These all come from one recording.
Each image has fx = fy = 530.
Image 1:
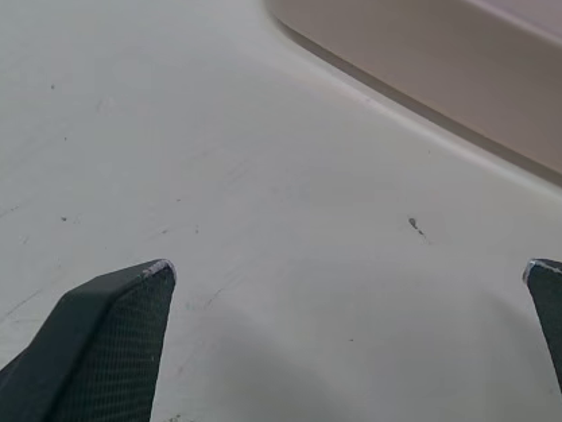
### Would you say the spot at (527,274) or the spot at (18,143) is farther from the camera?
the spot at (18,143)

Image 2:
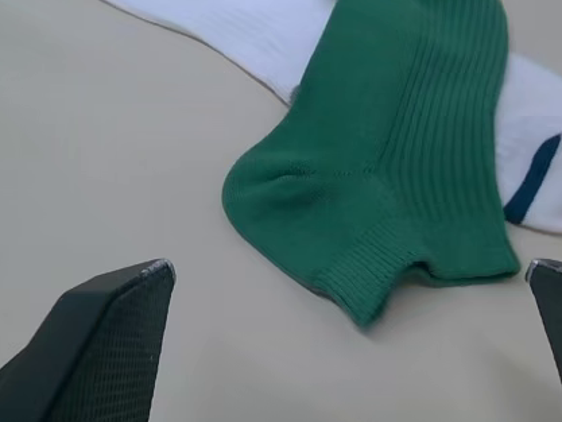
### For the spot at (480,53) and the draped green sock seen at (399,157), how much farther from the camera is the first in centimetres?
roughly 3.5cm

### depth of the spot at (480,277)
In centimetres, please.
roughly 16.5cm

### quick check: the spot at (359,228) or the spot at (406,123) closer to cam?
the spot at (359,228)

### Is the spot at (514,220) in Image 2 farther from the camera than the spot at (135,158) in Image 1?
yep

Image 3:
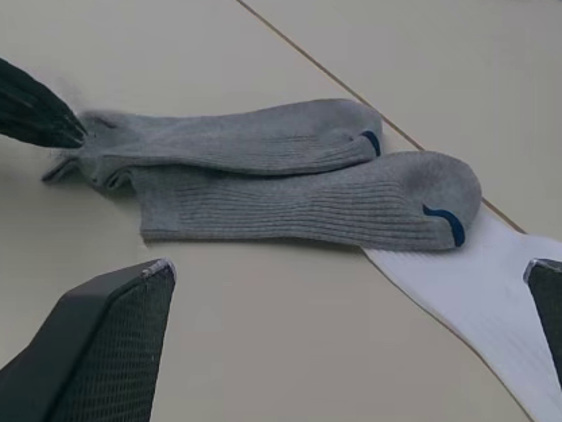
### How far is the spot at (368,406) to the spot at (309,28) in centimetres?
roughly 38.8cm

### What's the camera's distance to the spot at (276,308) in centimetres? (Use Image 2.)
roughly 15.8cm

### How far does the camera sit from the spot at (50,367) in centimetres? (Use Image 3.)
roughly 6.3cm

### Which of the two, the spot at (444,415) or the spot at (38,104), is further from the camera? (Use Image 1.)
the spot at (38,104)

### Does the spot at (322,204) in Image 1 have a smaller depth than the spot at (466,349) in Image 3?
yep

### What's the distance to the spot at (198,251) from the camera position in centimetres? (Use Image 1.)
roughly 14.1cm

